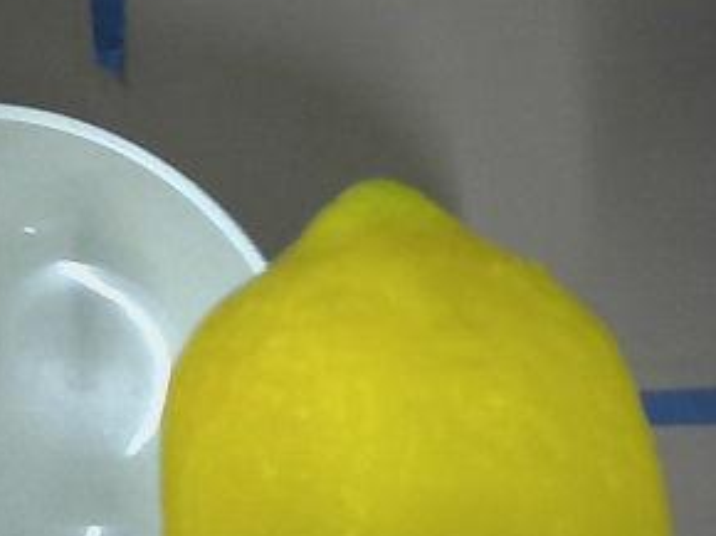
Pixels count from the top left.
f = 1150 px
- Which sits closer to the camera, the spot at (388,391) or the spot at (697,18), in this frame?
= spot at (388,391)
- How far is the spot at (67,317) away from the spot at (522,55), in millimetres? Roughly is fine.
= 142
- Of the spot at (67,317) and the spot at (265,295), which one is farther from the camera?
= spot at (67,317)
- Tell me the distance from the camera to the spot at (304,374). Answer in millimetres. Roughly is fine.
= 121
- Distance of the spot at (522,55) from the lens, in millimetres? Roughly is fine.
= 299
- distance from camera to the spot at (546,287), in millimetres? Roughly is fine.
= 138
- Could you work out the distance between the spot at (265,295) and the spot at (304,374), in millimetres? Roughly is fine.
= 14
